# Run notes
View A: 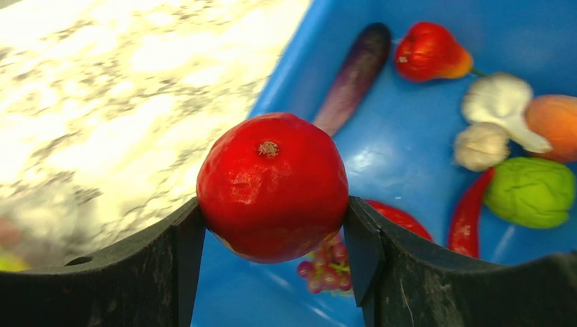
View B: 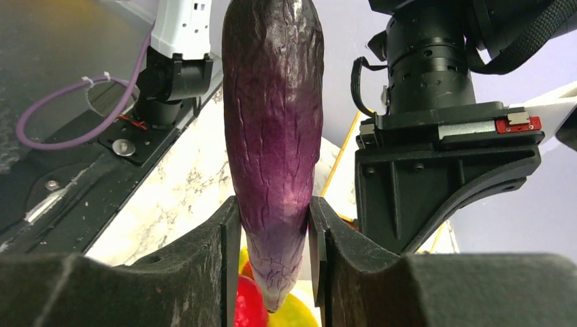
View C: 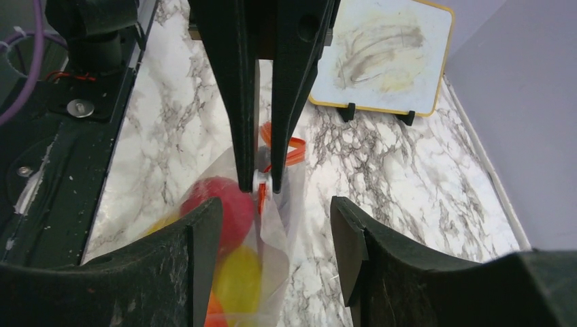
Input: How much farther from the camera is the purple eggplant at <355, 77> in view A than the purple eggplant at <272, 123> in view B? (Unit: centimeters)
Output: 20.3 centimeters.
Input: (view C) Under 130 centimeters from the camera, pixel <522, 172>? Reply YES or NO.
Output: YES.
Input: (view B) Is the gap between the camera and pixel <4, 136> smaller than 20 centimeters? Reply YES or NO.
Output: NO.
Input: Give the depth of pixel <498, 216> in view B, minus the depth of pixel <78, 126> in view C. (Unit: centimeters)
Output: 37.3 centimeters.
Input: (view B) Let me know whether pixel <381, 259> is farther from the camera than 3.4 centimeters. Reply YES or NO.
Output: YES.
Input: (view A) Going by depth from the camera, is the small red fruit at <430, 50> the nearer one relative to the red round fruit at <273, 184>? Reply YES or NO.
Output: NO.
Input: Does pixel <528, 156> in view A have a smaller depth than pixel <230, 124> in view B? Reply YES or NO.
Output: NO.
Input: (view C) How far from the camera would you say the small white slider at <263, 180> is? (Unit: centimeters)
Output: 14.4 centimeters.
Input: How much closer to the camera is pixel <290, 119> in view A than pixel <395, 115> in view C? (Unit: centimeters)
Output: 49.2 centimeters.
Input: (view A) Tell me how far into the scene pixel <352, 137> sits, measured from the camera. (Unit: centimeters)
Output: 34.6 centimeters.
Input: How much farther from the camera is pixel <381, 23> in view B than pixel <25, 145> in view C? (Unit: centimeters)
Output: 25.9 centimeters.
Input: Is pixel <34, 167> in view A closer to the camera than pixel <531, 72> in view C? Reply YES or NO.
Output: YES.
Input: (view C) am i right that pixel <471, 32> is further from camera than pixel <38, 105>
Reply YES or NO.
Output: YES.
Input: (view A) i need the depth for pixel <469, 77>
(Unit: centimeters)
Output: 32.7 centimeters.
